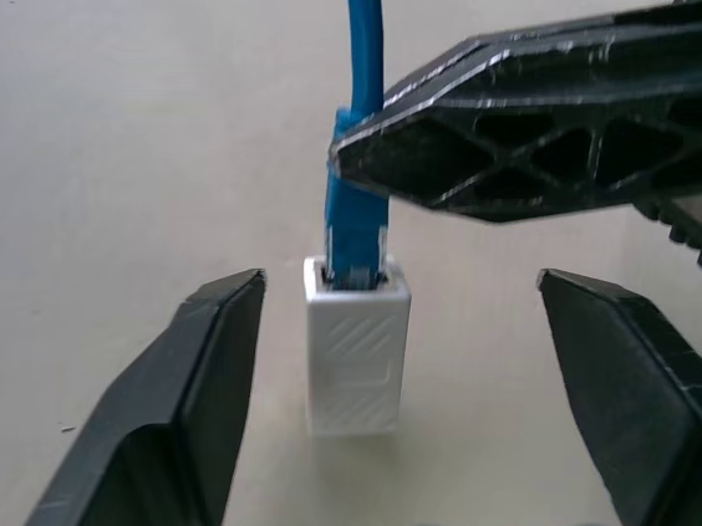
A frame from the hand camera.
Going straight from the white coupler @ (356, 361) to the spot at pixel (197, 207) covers 0.061 m.
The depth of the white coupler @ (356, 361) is 0.102 m.
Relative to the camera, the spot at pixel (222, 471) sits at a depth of 0.074 m.
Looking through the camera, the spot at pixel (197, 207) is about 0.130 m away.
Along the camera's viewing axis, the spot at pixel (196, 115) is 0.140 m out.
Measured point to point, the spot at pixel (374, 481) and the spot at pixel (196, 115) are 0.110 m apart.
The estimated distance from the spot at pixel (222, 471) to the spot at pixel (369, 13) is 0.073 m.
